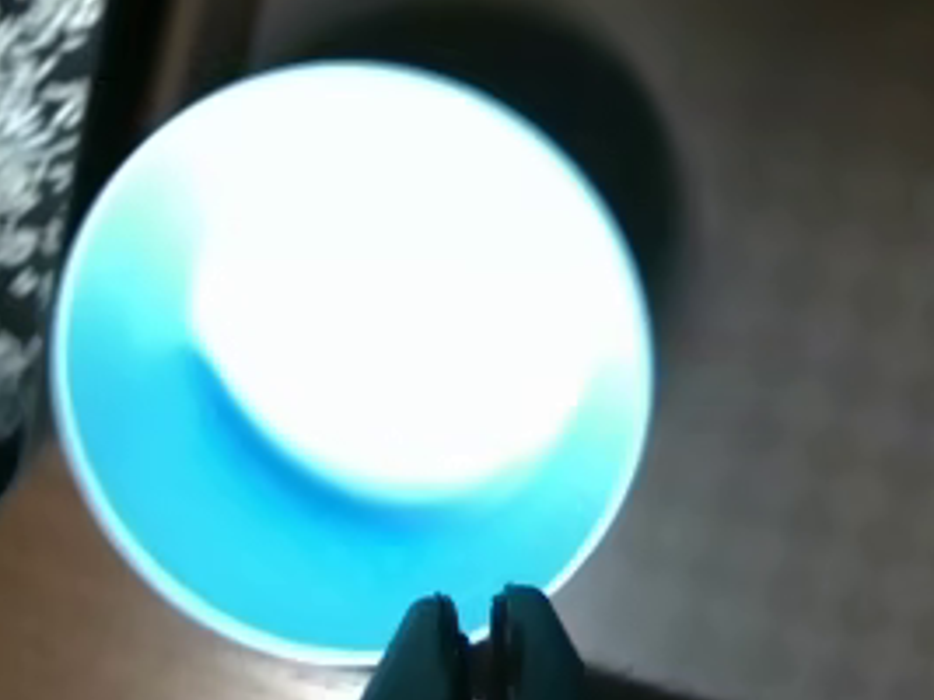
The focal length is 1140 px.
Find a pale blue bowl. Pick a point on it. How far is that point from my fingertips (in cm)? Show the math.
Where the fingertips would meet: pixel (452, 691), depth ≈ 9.5 cm
Pale blue bowl: pixel (292, 558), depth ≈ 25.6 cm
Ahead = object depth − fingertip depth = 25.6 − 9.5 = 16.1 cm
Right of the fingertips ≈ -3.6 cm
Down from the fingertips ≈ 2.9 cm
Straight-line distance = √(ahead² + right² + down²) = √(16.1² + (-3.6)² + 2.9²) = 16.8 cm
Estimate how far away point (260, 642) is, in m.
0.23
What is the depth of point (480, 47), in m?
0.26
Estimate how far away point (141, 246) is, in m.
0.24
